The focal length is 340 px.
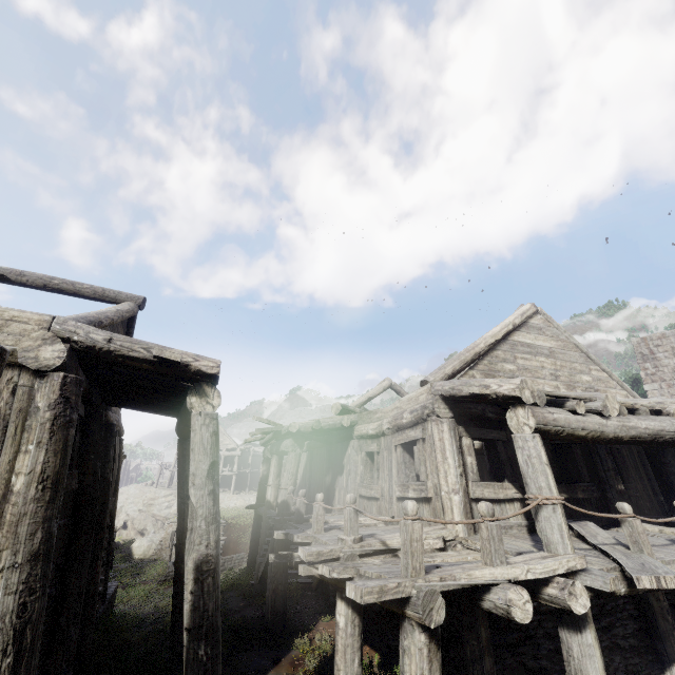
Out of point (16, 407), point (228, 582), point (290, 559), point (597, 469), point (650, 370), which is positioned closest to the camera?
point (16, 407)

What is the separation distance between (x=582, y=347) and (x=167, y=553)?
105 ft

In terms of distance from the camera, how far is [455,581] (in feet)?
12.2

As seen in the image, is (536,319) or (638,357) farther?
(638,357)

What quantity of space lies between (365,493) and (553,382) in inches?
250

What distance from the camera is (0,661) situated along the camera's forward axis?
139 inches

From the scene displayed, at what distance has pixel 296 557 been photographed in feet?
21.5

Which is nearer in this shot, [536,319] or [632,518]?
[632,518]

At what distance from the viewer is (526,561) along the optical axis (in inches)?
171

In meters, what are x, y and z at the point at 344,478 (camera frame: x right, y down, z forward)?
(0.24, 4.85, 11.62)

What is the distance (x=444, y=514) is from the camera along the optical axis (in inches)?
259

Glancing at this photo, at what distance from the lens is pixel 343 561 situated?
5.30 metres

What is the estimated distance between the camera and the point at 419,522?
13.3 feet

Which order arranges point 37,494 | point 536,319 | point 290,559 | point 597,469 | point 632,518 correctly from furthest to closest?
point 536,319, point 597,469, point 290,559, point 632,518, point 37,494

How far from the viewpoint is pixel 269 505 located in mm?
11852

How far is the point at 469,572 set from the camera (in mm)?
3850

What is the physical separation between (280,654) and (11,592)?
640cm

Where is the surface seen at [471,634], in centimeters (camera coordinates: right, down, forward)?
(223, 493, 561)

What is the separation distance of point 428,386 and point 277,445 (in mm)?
6372

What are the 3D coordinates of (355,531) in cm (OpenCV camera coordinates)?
(32, 338, 589)

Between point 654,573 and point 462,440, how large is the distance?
11.7ft

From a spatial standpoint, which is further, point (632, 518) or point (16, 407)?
point (632, 518)

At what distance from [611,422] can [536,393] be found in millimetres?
1777
